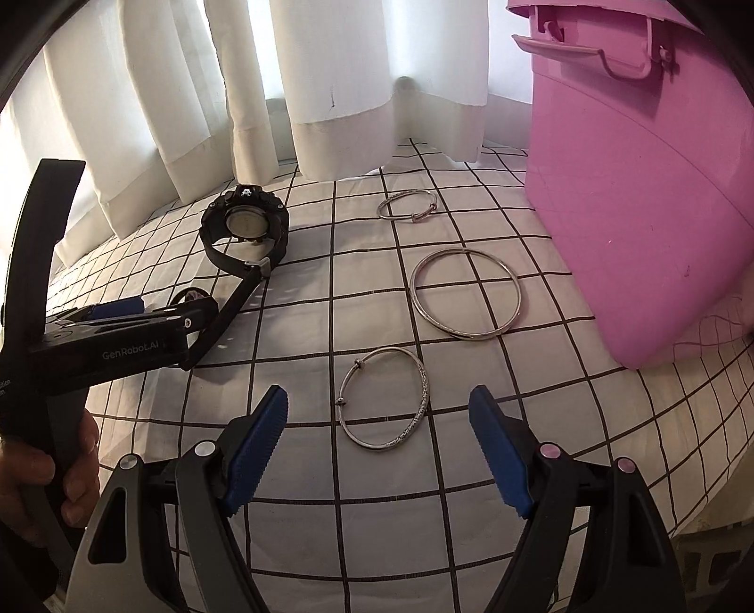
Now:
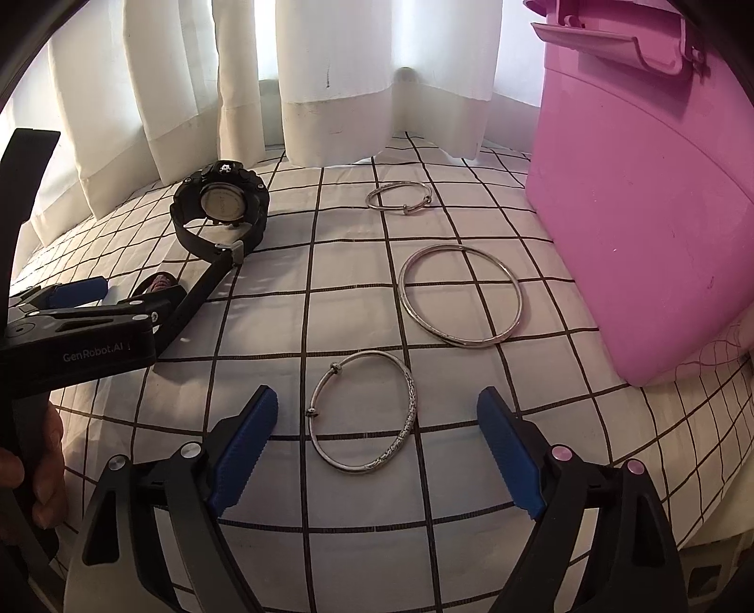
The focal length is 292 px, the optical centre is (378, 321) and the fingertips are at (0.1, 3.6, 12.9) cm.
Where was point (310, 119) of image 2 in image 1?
[319, 137]
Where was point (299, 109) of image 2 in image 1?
[309, 128]
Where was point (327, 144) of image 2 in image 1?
[337, 160]
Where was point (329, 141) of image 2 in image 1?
[338, 157]
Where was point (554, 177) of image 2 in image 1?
[549, 177]
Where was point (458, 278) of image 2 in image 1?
[463, 278]
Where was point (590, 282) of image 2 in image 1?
[584, 274]
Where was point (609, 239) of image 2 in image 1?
[597, 234]
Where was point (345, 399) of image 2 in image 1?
[368, 389]
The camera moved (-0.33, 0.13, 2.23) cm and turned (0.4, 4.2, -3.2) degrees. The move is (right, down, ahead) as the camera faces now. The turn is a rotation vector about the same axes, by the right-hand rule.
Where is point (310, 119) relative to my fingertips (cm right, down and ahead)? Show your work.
Match in image 1: (319, 137)
Lens distortion: too large to triangulate
Estimated depth ≈ 19.3 cm
Right of the camera ≈ -5.6 cm
Down from the camera ≈ -16.6 cm
From the fingertips = (right, down, depth) - fingertips = (-5.6, -16.6, 19.3) - (0.1, 3.6, 12.9) = (-5.7, -20.2, 6.4) cm
Between the fingers? no
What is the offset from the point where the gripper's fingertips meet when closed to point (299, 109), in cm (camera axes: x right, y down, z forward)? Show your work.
Match in image 1: (309, 128)
Lens distortion: too large to triangulate
Estimated depth ≈ 18.5 cm
Right of the camera ≈ -6.4 cm
Down from the camera ≈ -17.3 cm
From the fingertips = (right, down, depth) - fingertips = (-6.4, -17.3, 18.5) - (0.1, 3.6, 12.9) = (-6.5, -20.9, 5.6) cm
Between the fingers? no
